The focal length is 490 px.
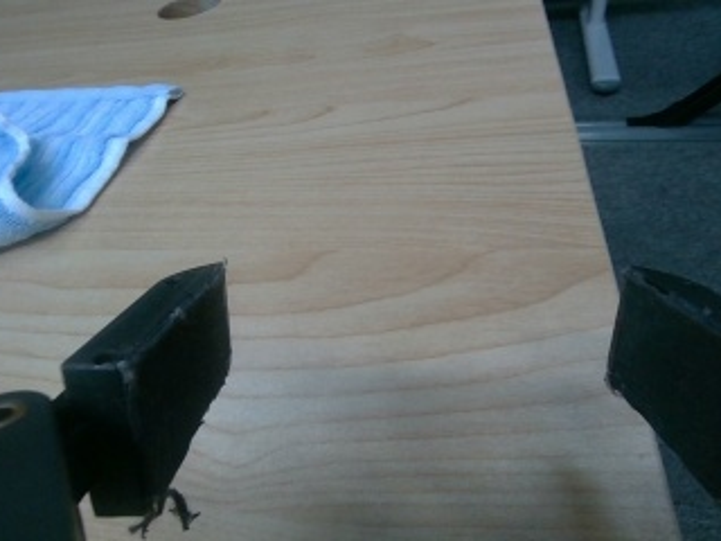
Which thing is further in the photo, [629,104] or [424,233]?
[629,104]

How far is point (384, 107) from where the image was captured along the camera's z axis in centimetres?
23.5

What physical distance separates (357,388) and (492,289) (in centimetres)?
5.2

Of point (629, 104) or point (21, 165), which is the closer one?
point (21, 165)

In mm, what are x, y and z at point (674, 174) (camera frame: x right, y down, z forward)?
(671, -204, 1024)

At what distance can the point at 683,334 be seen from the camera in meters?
0.07

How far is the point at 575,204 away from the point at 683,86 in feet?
4.51

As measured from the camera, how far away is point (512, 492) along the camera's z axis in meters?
0.11

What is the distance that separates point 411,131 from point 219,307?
0.15m

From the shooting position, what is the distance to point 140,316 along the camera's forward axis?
7.4cm

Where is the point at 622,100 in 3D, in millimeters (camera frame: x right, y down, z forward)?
(672, -436, 1232)

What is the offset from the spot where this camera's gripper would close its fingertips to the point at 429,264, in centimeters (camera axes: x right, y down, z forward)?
(1.2, -0.8, 5.1)

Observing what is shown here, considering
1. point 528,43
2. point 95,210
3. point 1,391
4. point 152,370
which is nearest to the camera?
point 152,370

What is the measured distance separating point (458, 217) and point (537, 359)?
0.06 metres

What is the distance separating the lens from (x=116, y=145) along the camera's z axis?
23.7 centimetres

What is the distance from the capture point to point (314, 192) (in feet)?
0.65

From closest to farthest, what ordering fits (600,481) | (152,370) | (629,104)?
(152,370) → (600,481) → (629,104)

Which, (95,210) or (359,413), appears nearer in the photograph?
(359,413)

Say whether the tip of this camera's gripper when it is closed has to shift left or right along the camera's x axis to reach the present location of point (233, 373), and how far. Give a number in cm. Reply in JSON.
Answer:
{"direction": "left", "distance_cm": 4.9}

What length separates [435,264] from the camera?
6.40 inches

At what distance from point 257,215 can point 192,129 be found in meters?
0.09

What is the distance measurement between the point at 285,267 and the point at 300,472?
0.07m

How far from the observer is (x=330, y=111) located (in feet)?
0.78

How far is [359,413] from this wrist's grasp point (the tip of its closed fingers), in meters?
0.04

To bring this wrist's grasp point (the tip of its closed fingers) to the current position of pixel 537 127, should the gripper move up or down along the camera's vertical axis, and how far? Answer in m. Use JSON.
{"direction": "up", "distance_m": 0.067}

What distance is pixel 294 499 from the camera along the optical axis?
0.393 feet

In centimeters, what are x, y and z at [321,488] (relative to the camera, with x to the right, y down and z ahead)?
(-1.0, 5.4, 12.1)
